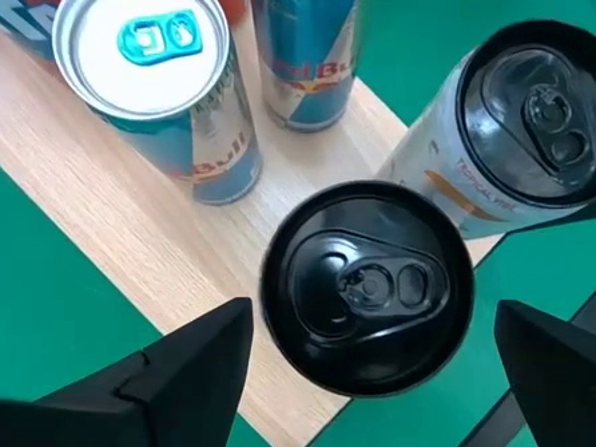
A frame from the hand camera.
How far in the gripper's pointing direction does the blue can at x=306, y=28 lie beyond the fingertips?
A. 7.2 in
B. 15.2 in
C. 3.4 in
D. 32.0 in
C
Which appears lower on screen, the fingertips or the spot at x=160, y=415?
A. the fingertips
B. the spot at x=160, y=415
B
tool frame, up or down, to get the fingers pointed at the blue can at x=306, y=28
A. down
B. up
B
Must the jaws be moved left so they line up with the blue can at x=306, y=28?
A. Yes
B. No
A
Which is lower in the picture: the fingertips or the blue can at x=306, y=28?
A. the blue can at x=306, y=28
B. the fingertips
B
